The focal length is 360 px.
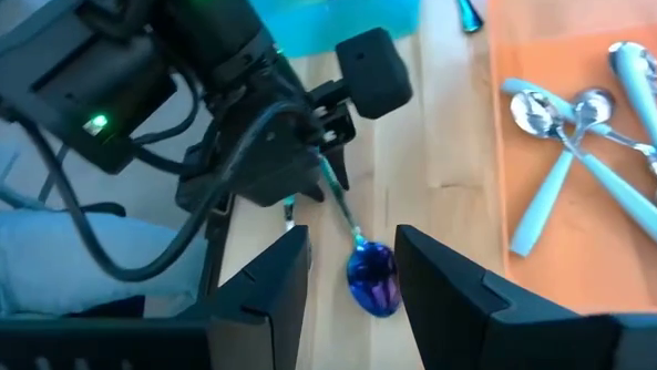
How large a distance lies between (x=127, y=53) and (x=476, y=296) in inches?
7.36

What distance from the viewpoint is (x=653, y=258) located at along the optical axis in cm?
23.4

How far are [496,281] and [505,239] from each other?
219mm

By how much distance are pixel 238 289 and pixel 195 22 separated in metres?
0.170

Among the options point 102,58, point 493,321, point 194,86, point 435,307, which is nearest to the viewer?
point 493,321

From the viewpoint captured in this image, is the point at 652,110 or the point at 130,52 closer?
the point at 130,52

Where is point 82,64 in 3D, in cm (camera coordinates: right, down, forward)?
(-11.6, -5.7, 16.8)

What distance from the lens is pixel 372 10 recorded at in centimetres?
34.9

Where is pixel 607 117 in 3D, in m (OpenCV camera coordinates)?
(0.212, -0.051, 0.272)

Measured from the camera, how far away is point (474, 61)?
1.110ft

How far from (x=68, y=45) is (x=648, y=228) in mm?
349

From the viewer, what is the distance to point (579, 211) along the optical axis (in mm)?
259

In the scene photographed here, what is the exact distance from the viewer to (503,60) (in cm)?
32.9

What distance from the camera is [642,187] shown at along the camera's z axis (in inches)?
9.84

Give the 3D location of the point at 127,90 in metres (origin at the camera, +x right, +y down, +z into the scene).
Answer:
(-0.101, -0.048, 0.180)

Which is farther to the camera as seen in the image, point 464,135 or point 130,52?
point 464,135

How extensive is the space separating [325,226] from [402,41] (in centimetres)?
21.1

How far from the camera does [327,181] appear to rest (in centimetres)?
32.6

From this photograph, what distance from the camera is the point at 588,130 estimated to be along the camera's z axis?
0.273 m

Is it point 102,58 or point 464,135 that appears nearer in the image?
point 102,58

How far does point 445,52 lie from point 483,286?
13.04 inches

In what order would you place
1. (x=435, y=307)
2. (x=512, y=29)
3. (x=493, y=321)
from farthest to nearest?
(x=512, y=29) → (x=435, y=307) → (x=493, y=321)

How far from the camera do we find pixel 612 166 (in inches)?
10.30
